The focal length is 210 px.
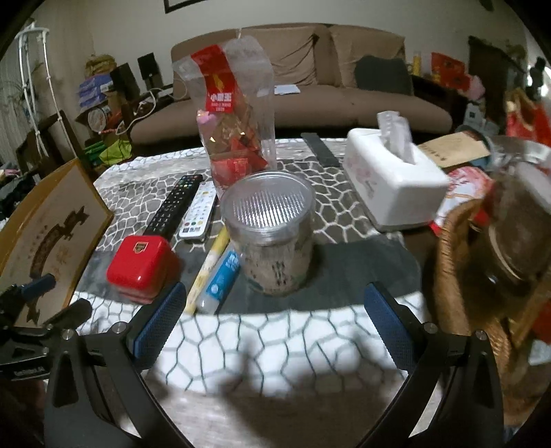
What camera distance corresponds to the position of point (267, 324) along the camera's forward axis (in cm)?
21.3

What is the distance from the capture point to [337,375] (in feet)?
0.540

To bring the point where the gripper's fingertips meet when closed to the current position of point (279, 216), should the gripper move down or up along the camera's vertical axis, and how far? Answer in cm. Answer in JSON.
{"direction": "up", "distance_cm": 4.2}

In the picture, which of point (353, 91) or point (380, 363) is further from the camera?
point (353, 91)

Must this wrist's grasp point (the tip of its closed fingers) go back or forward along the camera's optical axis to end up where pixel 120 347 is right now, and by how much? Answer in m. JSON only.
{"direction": "back", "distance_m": 0.077}

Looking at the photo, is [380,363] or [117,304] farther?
[117,304]

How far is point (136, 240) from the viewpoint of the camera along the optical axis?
0.770ft

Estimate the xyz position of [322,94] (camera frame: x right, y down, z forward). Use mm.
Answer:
(246, -653, 919)

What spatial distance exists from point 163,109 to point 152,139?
0.355m

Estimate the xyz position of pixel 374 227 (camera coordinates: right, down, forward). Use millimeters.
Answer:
(144, 7, 282)

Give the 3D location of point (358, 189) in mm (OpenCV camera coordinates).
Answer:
(133, -53, 315)

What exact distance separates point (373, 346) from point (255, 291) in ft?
0.494

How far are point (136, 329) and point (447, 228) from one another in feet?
0.935

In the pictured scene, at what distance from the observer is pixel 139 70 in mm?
1194

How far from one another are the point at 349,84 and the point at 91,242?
1510 millimetres

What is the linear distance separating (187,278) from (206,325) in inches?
2.95

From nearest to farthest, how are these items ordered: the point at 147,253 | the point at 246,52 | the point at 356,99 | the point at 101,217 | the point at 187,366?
the point at 246,52
the point at 187,366
the point at 147,253
the point at 101,217
the point at 356,99

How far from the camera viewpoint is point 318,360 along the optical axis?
0.588ft

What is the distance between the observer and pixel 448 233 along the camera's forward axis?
182 mm

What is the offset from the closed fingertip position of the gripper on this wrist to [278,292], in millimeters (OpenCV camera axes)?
(4, 41, 100)

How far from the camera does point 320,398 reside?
0.150 m

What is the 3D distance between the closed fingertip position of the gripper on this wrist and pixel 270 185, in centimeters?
9.8

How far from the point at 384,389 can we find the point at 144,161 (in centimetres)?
75.5

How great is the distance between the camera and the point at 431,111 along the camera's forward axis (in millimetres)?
803

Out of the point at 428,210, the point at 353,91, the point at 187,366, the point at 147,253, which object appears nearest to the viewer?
the point at 187,366

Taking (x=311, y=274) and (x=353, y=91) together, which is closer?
(x=311, y=274)

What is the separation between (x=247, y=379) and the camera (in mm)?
170
